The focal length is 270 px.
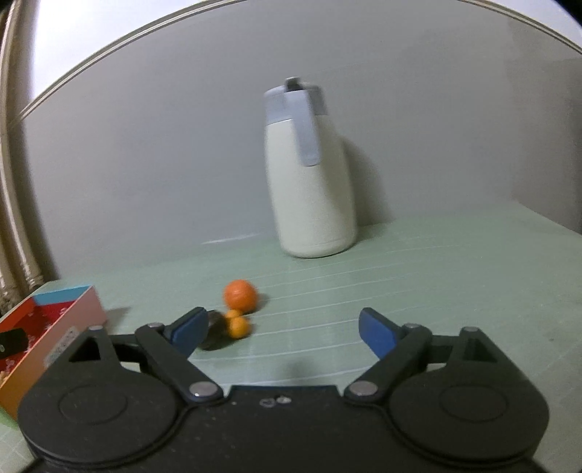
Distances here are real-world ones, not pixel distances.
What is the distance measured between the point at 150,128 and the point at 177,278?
1.072ft

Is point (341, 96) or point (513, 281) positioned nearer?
point (513, 281)

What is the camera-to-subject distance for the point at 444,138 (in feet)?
1.512

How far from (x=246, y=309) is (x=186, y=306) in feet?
0.341

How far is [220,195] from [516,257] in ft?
1.748

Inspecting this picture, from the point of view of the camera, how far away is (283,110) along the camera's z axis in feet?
1.163

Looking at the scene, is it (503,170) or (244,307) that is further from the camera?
(503,170)

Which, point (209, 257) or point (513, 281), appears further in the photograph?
point (209, 257)

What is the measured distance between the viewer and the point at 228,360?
23.5 centimetres

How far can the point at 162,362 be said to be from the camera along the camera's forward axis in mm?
68

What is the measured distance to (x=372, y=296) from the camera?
0.947ft

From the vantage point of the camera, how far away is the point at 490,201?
1.621 feet

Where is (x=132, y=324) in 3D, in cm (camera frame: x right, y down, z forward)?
(-20.8, 10.6, 32.0)

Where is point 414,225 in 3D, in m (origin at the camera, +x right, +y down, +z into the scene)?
(0.245, -0.040, 0.469)

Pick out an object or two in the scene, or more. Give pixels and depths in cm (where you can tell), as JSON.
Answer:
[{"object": "white jug", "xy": [309, 181], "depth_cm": 37.4}, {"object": "dark fruit", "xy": [215, 329]}]

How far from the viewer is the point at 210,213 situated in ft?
1.786

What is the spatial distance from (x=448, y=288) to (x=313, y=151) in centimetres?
23.0

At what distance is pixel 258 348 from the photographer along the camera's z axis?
0.245 m
